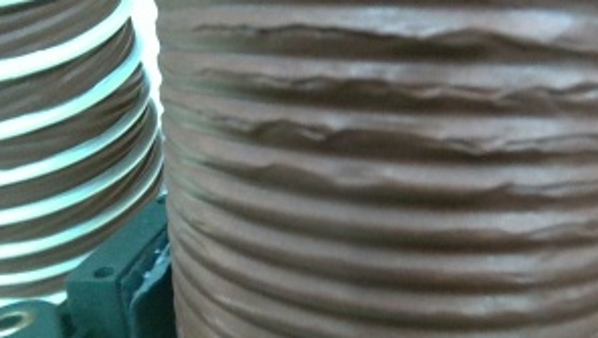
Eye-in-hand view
The picture puts point (114, 166) at a depth of 144 mm.
The depth of point (124, 152) is 146 mm.
Point (23, 59) sits 108 mm from the camera.
From point (23, 59) to point (328, 59) it is 93 mm.
